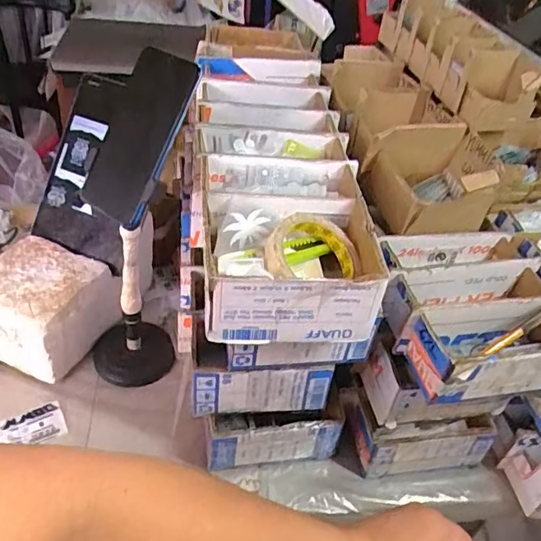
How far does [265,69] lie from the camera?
800mm

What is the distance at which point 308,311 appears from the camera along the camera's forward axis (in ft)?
1.504

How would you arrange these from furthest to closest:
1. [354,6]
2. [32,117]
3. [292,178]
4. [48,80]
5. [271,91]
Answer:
1. [32,117]
2. [48,80]
3. [354,6]
4. [271,91]
5. [292,178]

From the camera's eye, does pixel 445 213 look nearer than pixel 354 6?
Yes

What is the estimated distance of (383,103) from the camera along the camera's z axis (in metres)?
0.730

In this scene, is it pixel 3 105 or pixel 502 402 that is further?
pixel 3 105

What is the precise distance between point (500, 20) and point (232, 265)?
53.55 inches

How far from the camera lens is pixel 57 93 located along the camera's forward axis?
7.004ft

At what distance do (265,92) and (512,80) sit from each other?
314mm

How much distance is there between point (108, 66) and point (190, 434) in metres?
1.157

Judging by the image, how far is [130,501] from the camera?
0.315m

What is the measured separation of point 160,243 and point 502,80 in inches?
21.88

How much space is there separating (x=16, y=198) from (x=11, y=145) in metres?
0.132

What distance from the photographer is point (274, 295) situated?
1.448 feet

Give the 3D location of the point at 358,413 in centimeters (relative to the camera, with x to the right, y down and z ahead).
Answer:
(10.8, 17.6, 65.0)

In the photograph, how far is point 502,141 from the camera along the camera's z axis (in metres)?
0.684

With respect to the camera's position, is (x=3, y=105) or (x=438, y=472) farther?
(x=3, y=105)

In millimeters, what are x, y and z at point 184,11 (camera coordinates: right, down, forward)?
(-410, -1237, 2534)

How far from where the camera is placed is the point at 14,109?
7.965 feet

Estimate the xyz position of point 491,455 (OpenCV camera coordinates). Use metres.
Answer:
(0.269, 0.226, 0.648)

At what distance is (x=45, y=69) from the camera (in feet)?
6.491

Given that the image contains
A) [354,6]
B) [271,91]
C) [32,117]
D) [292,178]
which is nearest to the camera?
[292,178]

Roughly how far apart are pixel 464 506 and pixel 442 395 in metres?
0.214
